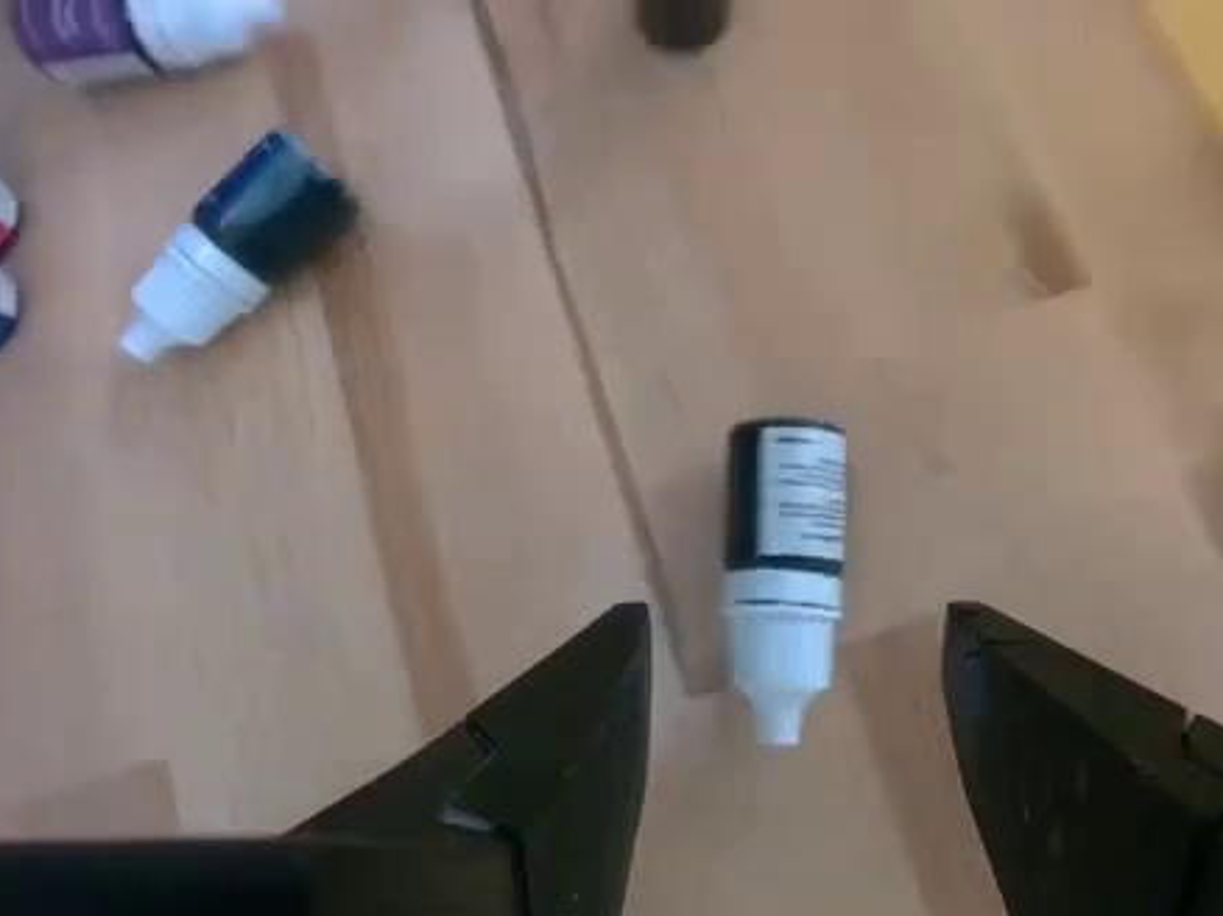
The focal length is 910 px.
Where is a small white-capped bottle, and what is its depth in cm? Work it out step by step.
Location: (786, 451)
Edges: (776, 744), (790, 421)
Apparent span = √((790 − 776)² + (744 − 421)²) = 323 px
Real span ≈ 4.8 cm
Depth = focal length × real span / apparent span = 910 × 4.8 / 323 = 13.5 cm
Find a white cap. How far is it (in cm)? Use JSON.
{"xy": [196, 291], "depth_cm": 15.6}
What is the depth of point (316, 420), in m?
0.163
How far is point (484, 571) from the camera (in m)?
0.154
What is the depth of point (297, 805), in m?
0.148
